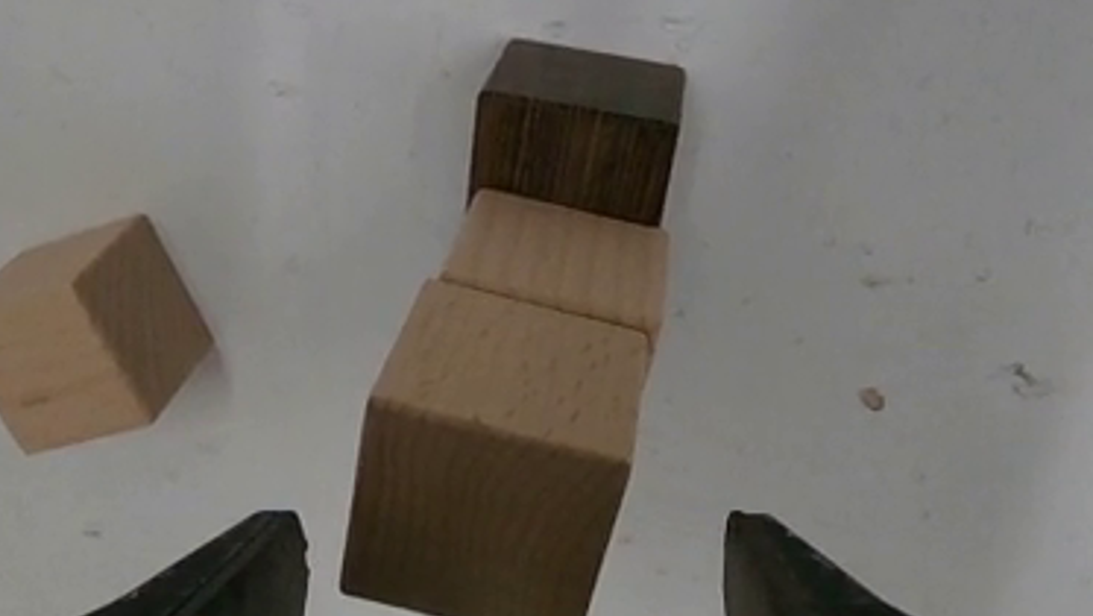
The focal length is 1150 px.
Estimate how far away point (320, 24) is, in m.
0.191
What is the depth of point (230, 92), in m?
0.199
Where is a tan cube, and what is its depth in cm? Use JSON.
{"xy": [83, 338], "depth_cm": 19.5}
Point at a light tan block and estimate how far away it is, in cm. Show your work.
Location: (499, 426)
Opposite edges: (364, 429), (623, 494)
Apparent size = sqrt((623 - 364)**2 + (494 - 429)**2) = 267 px
Physical size ~ 2.9 cm
Distance = focal length * physical size / apparent size = 1150 * 2.9 / 267 = 12.5 cm
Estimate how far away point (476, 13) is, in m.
0.186
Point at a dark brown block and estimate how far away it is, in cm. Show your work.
Location: (578, 130)
Opposite edges: (479, 114), (675, 147)
Apparent size = sqrt((675 - 479)**2 + (147 - 114)**2) = 199 px
Physical size ~ 2.9 cm
Distance = focal length * physical size / apparent size = 1150 * 2.9 / 199 = 16.8 cm
